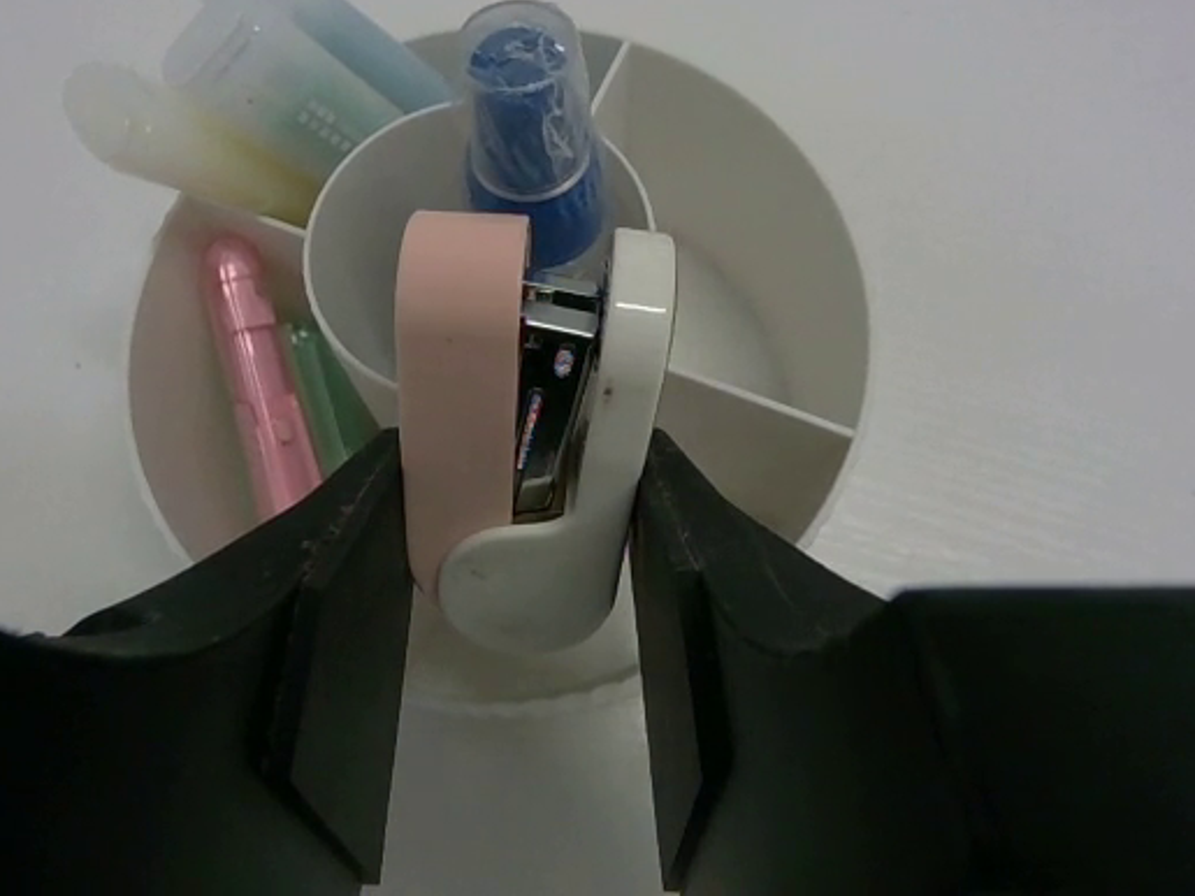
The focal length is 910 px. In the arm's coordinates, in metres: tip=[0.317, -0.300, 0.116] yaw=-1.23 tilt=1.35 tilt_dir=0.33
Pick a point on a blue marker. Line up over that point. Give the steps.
Blue marker: pixel (534, 121)
Going straight down, the gripper lands at: (522, 453)
Offset right in the picture ≈ 0.002 m
Offset up in the picture ≈ 0.032 m
Picture right, in the arm's axes = (cos(yaw), sin(yaw)) = (cos(-1.23), sin(-1.23)) = (0.334, -0.942)
Picture up, in the arm's axes = (-sin(yaw), cos(yaw)) = (0.942, 0.334)
Move = offset right · picture right + offset up · picture up = 0.002 · (0.334, -0.942) + 0.032 · (0.942, 0.334) = (0.031, 0.009) m
New position = tip + move = (0.317, -0.300) + (0.031, 0.009) = (0.348, -0.291) m
Distance to move = √(0.031² + 0.009²) = 0.032 m
Lined up before the move (within 0.02 m)? 0.032 ≥ 0.02, so no
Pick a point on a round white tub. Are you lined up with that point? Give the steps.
Round white tub: pixel (787, 282)
Going straight down, the gripper lands at: (522, 453)
Offset right in the picture ≈ 0.061 m
Offset up in the picture ≈ 0.059 m
Picture right, in the arm's axes = (cos(yaw), sin(yaw)) = (cos(-1.23), sin(-1.23)) = (0.334, -0.942)
Picture up, in the arm's axes = (-sin(yaw), cos(yaw)) = (0.942, 0.334)
Move = offset right · picture right + offset up · picture up = 0.061 · (0.334, -0.942) + 0.059 · (0.942, 0.334) = (0.076, -0.038) m
New position = tip + move = (0.317, -0.300) + (0.076, -0.038) = (0.393, -0.338) m
Distance to move = √(0.076² + (-0.038)²) = 0.085 m
Lined up (within 0.02 m)? 0.085 ≥ 0.02, so no
